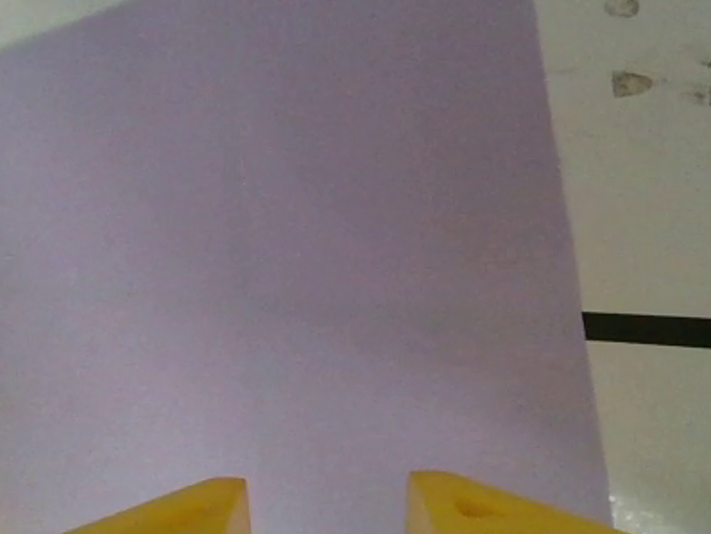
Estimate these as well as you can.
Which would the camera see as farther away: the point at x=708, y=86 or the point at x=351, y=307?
the point at x=351, y=307
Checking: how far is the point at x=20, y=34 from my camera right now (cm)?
13.5 cm
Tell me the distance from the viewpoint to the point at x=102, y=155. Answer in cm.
13.2 cm
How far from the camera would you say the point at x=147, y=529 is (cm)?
7.4 cm
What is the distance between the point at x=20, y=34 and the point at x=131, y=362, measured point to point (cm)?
6.9 cm
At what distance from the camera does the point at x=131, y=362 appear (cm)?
14.1 cm
